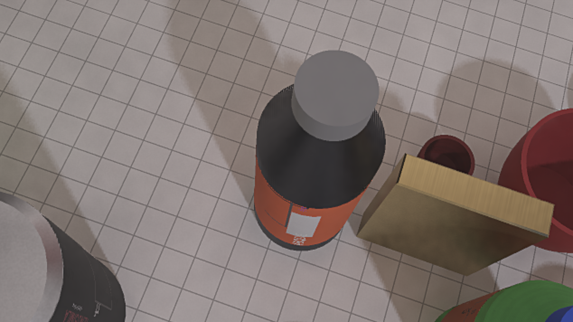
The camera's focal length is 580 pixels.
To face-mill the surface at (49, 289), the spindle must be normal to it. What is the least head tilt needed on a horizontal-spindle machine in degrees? 46°
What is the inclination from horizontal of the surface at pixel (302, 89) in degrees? 0°
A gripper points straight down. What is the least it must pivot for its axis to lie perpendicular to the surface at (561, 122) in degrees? 88°
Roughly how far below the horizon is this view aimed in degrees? 69°
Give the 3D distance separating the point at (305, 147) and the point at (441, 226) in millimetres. 90 mm
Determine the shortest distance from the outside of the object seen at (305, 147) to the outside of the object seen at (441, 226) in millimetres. 9 mm
